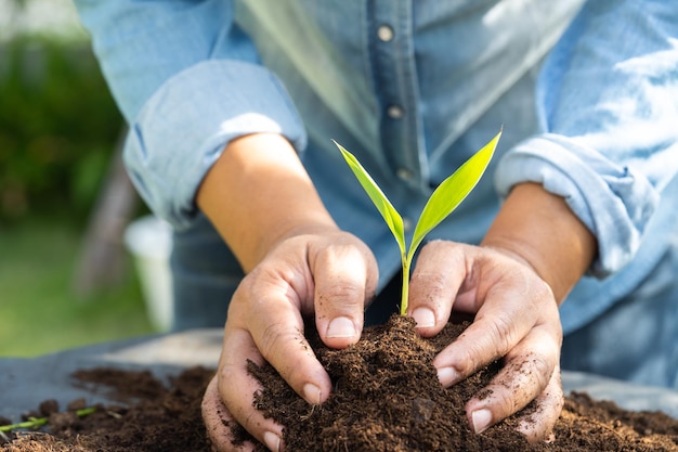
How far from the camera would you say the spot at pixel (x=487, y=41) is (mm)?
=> 882 millimetres
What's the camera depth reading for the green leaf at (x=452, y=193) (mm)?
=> 668 millimetres
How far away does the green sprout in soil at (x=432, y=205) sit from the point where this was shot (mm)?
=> 674 millimetres
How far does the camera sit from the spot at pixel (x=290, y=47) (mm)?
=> 938 millimetres
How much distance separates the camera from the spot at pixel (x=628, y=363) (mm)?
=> 950 millimetres
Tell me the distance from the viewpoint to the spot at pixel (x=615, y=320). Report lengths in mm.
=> 936 millimetres
